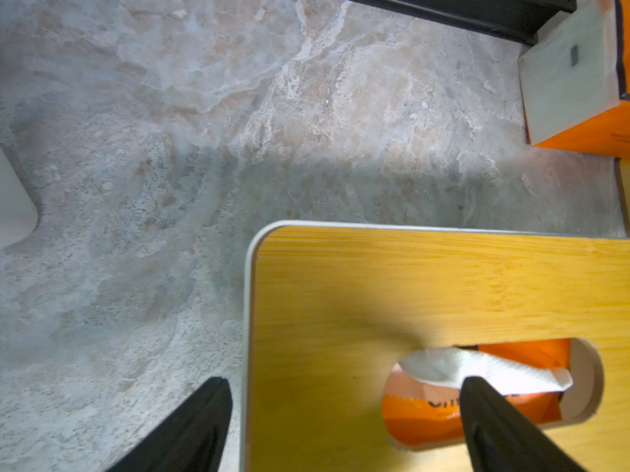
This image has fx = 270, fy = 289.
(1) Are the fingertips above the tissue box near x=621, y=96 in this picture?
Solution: No.
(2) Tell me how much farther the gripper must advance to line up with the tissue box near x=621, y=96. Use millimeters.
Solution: Looks like 146 millimeters.
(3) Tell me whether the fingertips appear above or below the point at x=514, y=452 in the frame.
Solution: The fingertips appear above the point at x=514, y=452 in the frame.
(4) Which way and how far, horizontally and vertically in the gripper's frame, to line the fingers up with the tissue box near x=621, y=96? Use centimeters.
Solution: The alignment correction needed for the tissue box near x=621, y=96 in the gripper frame is 19.4 centimeters to the right and 8.9 centimeters up.
